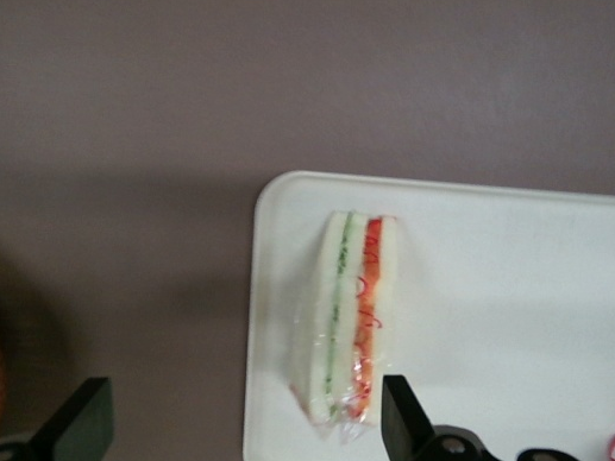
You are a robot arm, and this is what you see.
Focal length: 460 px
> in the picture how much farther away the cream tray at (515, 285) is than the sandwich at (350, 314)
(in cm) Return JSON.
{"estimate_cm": 4.5}
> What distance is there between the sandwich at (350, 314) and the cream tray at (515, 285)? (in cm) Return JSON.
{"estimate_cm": 13.5}
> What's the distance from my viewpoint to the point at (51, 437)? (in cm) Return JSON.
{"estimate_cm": 11.0}
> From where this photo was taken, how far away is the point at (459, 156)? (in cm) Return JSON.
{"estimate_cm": 32.8}
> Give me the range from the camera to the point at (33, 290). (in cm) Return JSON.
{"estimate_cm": 36.9}
